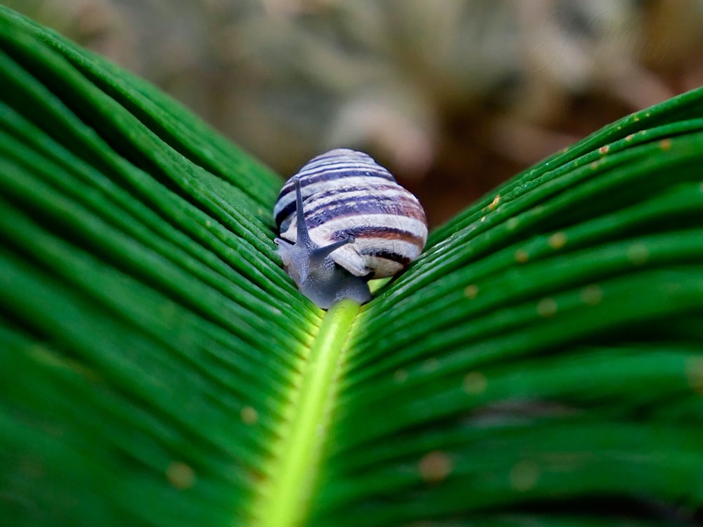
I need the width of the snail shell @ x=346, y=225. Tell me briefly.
About 0.7 inches across.
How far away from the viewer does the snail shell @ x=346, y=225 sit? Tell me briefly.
Looks like 3.5 inches.
